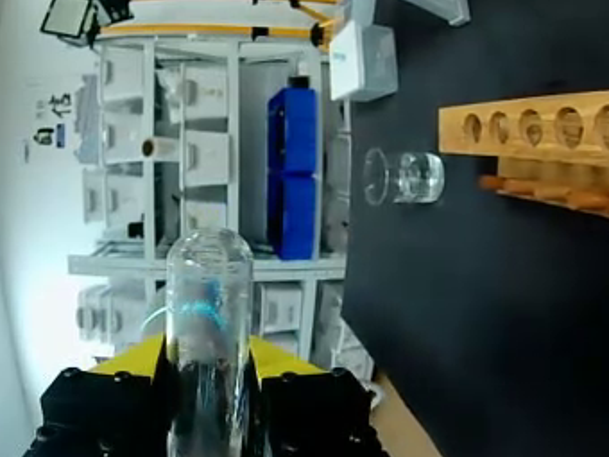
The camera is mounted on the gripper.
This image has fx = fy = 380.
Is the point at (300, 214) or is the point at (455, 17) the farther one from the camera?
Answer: The point at (300, 214)
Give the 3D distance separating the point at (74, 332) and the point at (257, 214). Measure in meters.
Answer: About 1.57 metres
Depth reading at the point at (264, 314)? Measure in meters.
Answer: About 2.02 metres
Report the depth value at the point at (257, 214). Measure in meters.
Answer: About 2.41 metres
